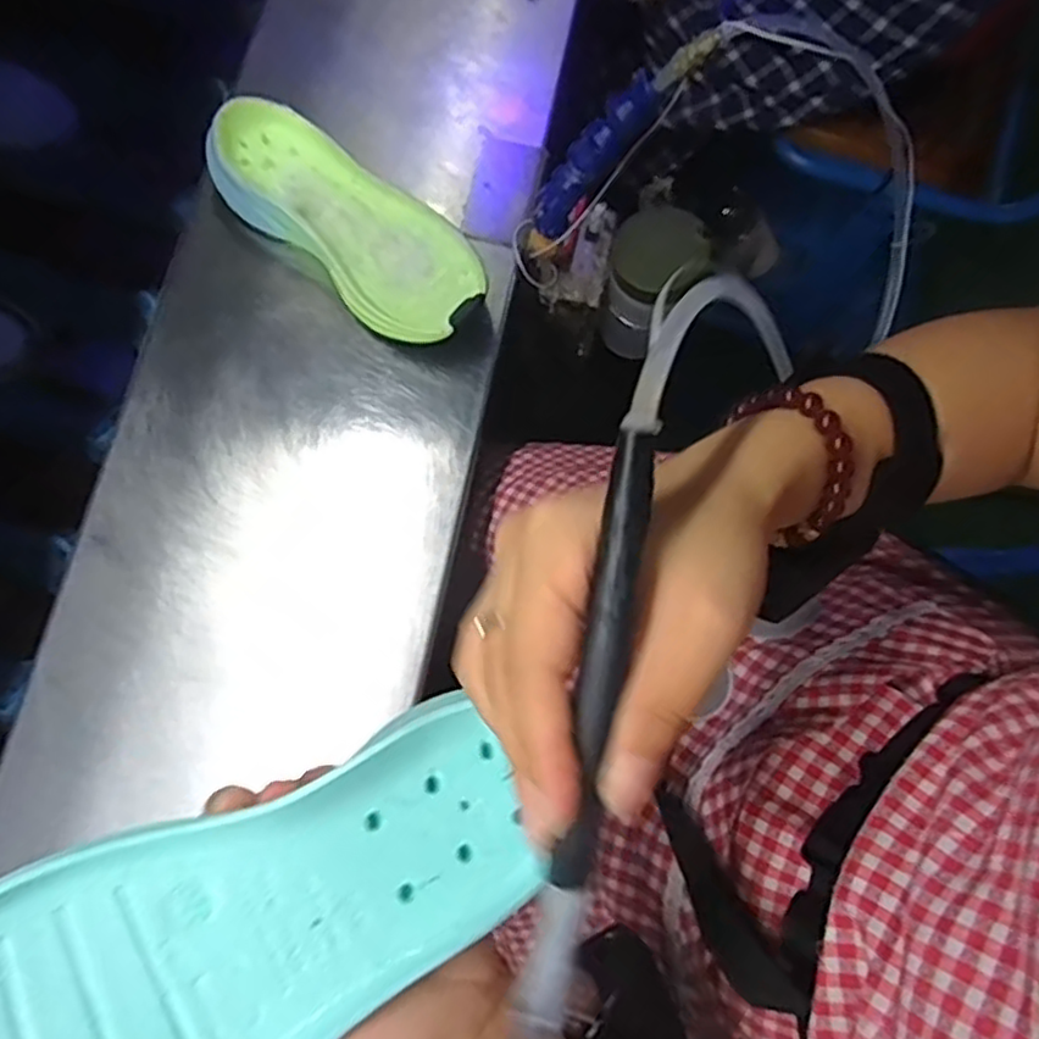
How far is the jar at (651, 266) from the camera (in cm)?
64.7
